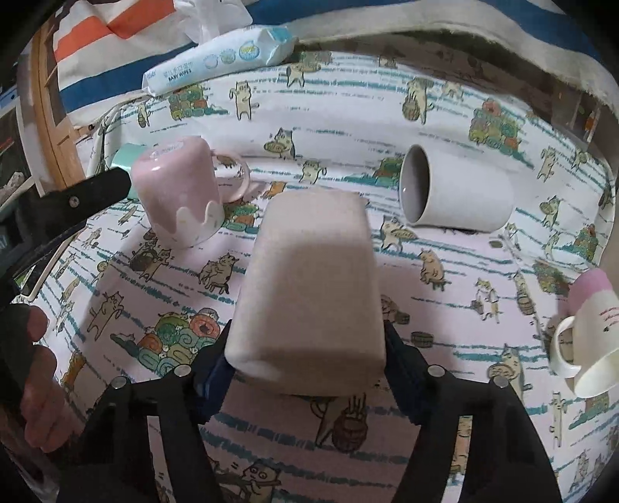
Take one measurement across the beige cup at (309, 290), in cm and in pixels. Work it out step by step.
True size ≈ 5.7 cm
Edge pixels: (240, 287), (379, 294)
Apparent size = √((379 − 240)² + (294 − 287)²) = 139 px
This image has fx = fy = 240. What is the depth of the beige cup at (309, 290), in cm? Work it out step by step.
Distance = focal length × true size ÷ apparent size = 240 × 5.7 ÷ 139 = 9.8 cm
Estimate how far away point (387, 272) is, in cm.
18.4
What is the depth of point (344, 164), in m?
0.273
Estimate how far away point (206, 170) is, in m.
0.189
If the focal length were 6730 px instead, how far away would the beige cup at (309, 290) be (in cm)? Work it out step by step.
Distance = focal length × true size ÷ apparent size = 6730 × 5.7 ÷ 139 = 276.0 cm
